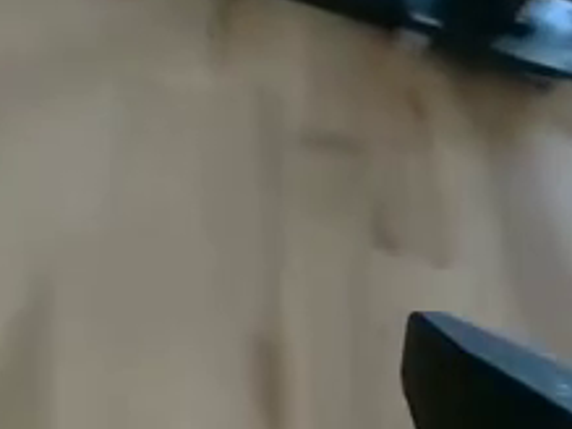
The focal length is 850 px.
camera range to the surface at <523, 103>:
0.56 meters
depth at the surface at <84, 231>:
0.37 meters
distance the surface at <502, 82> to the surface at <549, 330>:
0.19 meters
nearer of the surface at <1, 160> and the surface at <502, 82>:
the surface at <1, 160>
the surface at <549, 330> distance from lens:
0.44 meters
